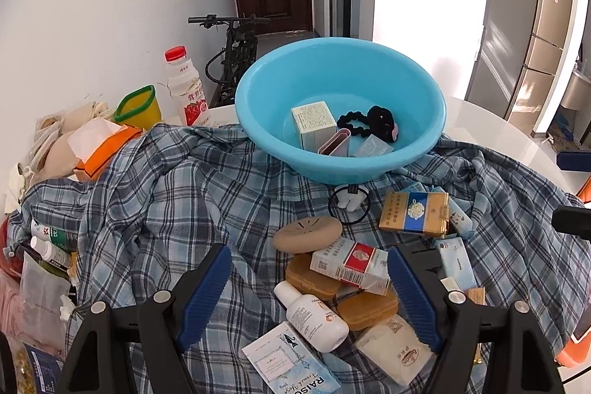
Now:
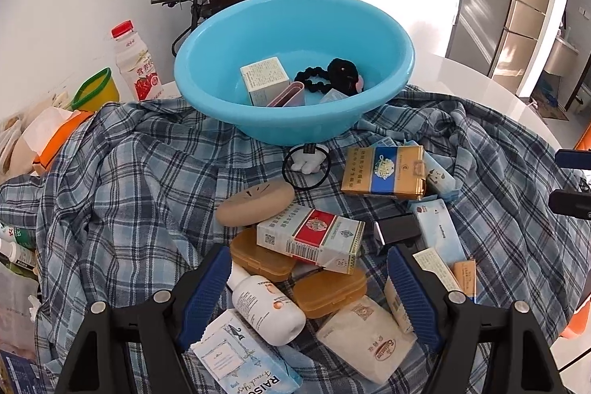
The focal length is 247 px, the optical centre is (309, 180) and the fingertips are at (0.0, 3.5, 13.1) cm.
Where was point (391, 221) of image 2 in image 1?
[418, 254]
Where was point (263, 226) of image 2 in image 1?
[318, 254]
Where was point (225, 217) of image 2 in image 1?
[281, 244]
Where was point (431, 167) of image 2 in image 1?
[453, 210]
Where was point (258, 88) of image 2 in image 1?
[309, 131]
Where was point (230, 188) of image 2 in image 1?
[282, 218]
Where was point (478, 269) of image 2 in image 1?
[487, 296]
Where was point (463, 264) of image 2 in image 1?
[474, 291]
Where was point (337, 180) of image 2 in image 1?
[375, 218]
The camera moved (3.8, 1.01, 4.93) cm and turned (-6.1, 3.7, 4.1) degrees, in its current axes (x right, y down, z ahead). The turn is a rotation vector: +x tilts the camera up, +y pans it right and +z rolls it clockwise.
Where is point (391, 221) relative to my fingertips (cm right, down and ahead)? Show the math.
Match in image 1: (418, 254)
Lens distortion: too large to triangulate
Estimated depth ≈ 22.8 cm
Right of the camera ≈ 7.9 cm
Down from the camera ≈ 3.9 cm
From the fingertips = (right, down, depth) − fingertips = (7.9, 3.9, 22.8) − (0.0, 3.5, 13.1) = (7.9, 0.4, 9.7) cm
Between the fingers? no
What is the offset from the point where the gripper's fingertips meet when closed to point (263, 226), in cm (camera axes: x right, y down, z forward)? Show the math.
Match in image 1: (318, 254)
Lens distortion: small
Corrected for the turn = (318, 254) rotated by (6.1, -3.7, -4.1) degrees = (306, 226)
Shift in x = 306 − 263 = 43 px
Pixels from centre = 306 − 309 = -3 px
Depth = (focal length × move right − pixels from centre × move ahead) / shift = (247 × 3.8 − (-3) × 4.93) / 43 = (938.6 − (-14.79)) / 43 = 953.39 / 43 = 22.2 cm
Right of the camera = (x − centre x) × depth / focal length = (263 − 309) × 22.2 / 247 = -4.1 cm
Down from the camera = (y − centre y) × depth / focal length = (226 − 180) × 22.2 / 247 = 4.1 cm
From the fingertips = (right, down, depth) − fingertips = (-4.1, 4.1, 22.2) − (0.0, 3.5, 13.1) = (-4.1, 0.6, 9.1) cm
Between the fingers? no
